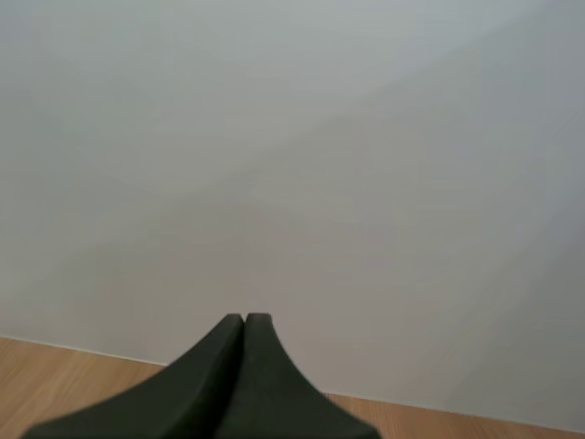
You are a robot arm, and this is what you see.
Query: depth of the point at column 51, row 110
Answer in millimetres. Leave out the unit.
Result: 389
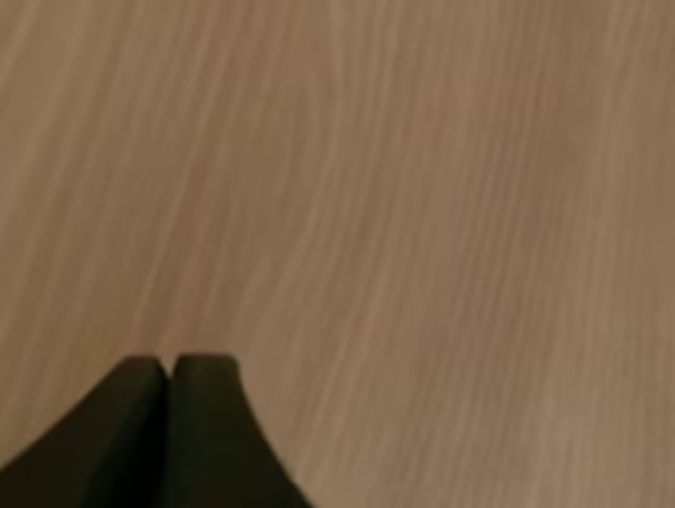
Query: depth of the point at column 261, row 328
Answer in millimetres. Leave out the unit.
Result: 259
